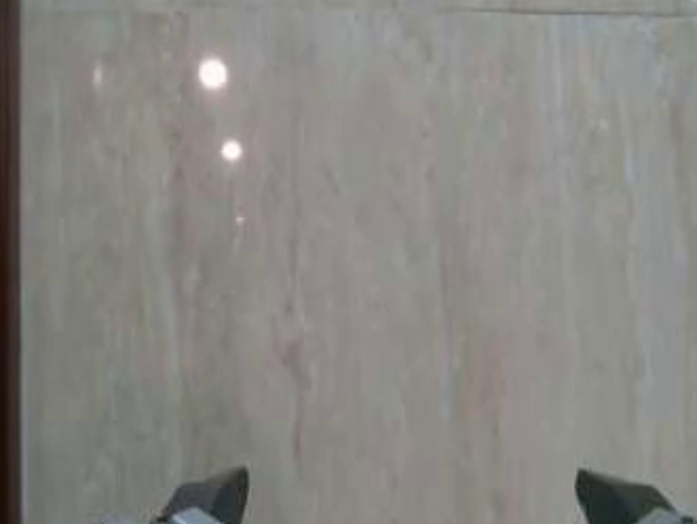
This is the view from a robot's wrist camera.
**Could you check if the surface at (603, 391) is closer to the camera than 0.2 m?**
no

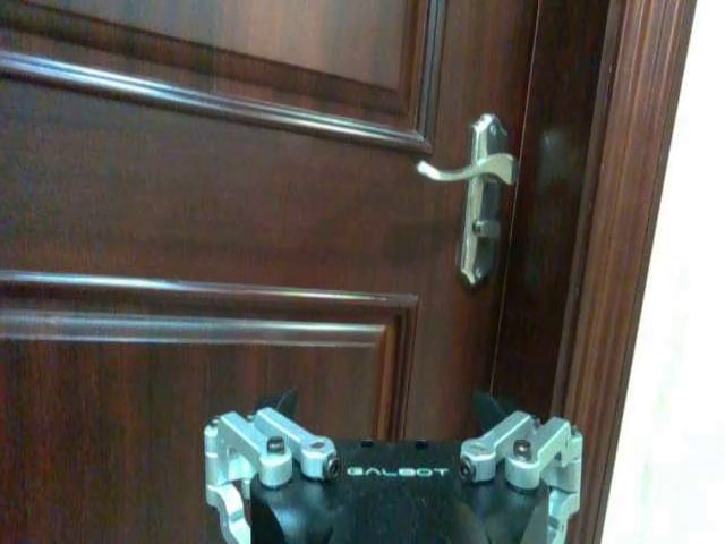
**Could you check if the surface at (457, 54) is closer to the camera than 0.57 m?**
yes

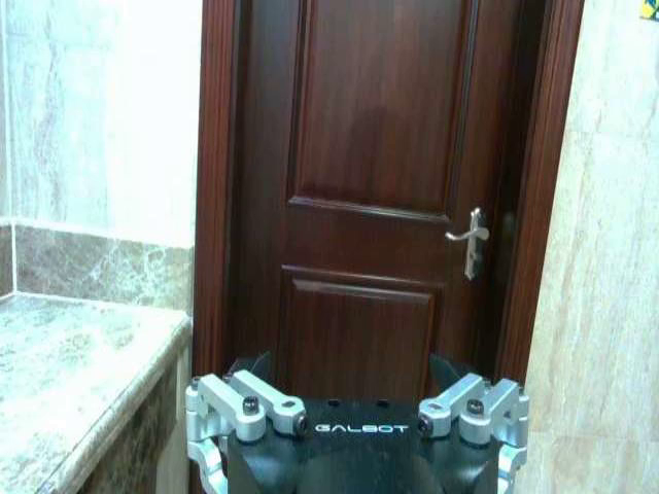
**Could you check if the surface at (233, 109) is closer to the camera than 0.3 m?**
no

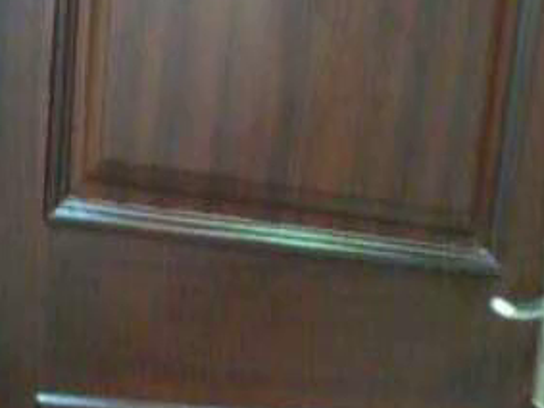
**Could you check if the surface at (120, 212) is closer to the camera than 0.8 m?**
yes

